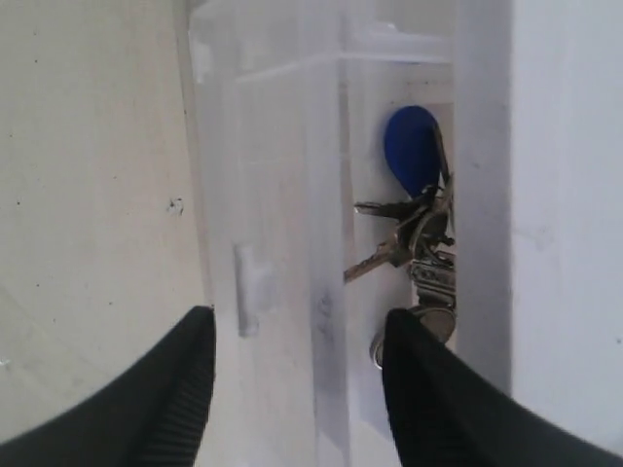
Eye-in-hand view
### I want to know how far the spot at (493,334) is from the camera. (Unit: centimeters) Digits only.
12.2

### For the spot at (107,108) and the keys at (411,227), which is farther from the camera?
spot at (107,108)

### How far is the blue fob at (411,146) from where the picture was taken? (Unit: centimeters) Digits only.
19.6

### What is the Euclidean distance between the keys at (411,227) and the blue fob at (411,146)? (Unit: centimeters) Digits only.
3.3

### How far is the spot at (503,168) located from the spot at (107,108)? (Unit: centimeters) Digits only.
24.1

